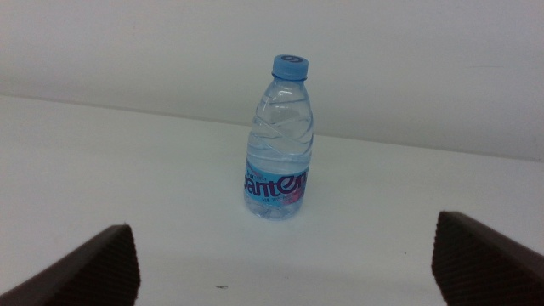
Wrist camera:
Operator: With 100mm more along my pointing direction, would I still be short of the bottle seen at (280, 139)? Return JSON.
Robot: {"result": true}
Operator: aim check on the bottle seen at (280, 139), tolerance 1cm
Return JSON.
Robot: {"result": false}
